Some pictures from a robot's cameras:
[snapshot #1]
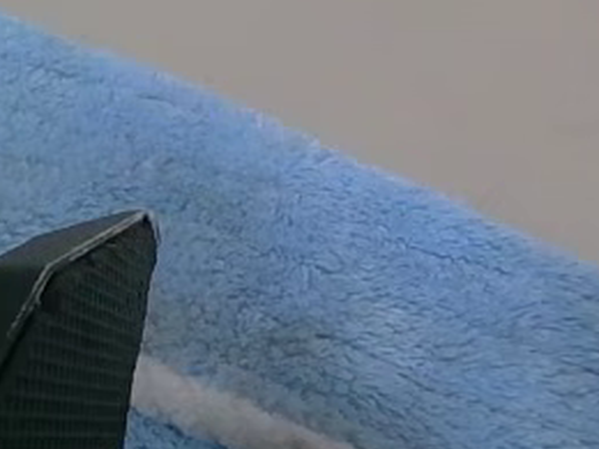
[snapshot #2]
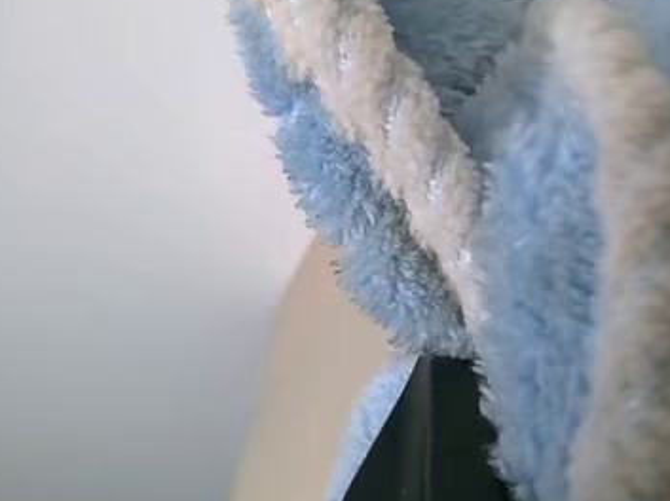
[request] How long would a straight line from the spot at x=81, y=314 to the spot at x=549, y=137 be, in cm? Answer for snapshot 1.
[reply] roughly 11.7 centimeters
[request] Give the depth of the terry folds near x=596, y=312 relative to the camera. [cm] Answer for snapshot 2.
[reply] It's roughly 5.5 centimeters from the lens.
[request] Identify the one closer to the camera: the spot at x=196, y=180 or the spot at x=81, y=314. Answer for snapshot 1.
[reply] The closer one is the spot at x=81, y=314.
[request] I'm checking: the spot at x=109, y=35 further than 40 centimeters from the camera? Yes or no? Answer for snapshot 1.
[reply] no
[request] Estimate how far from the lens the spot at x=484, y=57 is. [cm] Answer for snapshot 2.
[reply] Approximately 7.9 centimeters.
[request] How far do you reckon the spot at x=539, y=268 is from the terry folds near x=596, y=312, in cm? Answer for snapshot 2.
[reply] About 0.6 centimeters apart.
